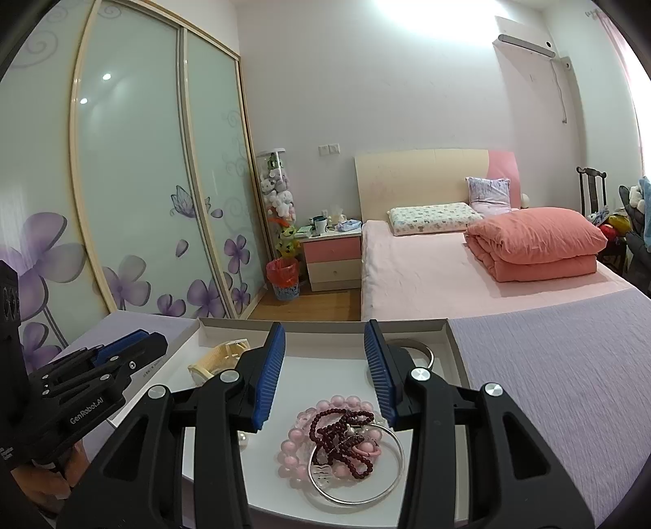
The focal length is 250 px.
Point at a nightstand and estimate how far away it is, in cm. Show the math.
Position in the image: (333, 254)
Opposite edges: (330, 230), (334, 289)
Apparent size = sqrt((334 - 330)^2 + (289 - 230)^2) = 59 px
True size ≈ 46.5 cm
Depth = focal length * true size / apparent size = 250 * 46.5 / 59 = 197.0 cm
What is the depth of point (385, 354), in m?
0.091
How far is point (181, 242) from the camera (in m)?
1.209
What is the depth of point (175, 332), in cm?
35.3
